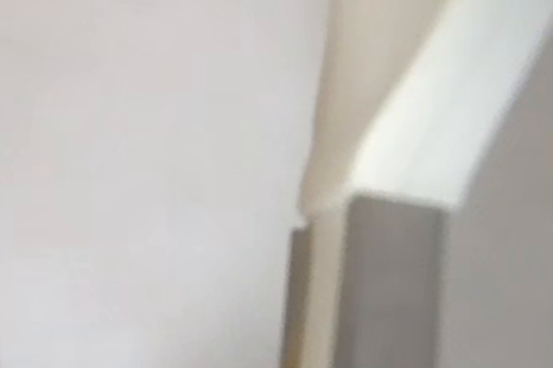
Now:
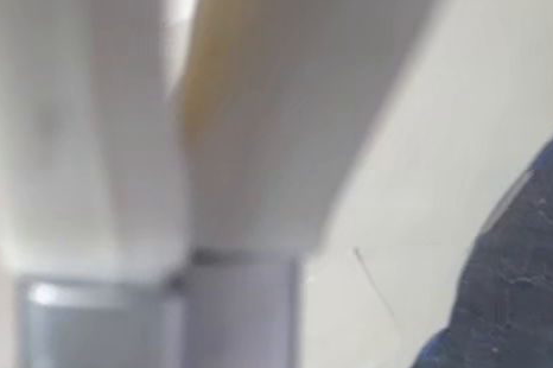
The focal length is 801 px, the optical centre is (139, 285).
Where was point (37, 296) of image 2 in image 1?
moved
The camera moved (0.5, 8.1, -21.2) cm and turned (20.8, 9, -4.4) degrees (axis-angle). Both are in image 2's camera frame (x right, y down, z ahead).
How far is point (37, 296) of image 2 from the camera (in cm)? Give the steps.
Match in image 1: it moved, so can't triangulate
Depth ≈ 6.2 cm
